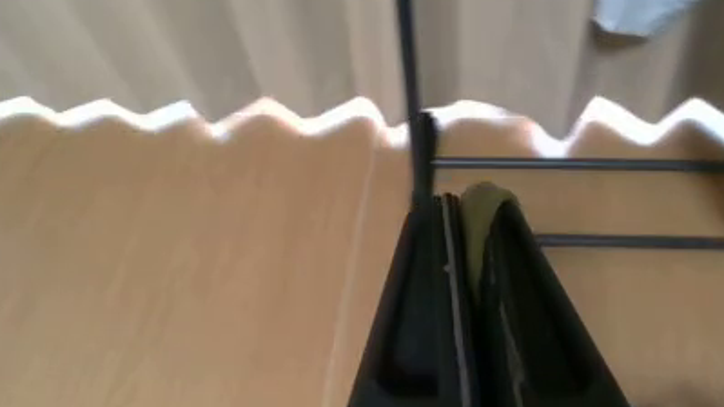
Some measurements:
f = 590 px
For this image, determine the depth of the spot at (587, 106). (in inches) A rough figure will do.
39
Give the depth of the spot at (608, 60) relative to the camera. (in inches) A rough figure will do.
37
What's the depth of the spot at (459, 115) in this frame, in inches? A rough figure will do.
43
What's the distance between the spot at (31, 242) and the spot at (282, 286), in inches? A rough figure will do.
19
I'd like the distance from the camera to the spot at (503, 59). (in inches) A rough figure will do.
39
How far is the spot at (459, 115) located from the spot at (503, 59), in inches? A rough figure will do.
6
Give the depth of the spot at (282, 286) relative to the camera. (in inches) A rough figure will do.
37
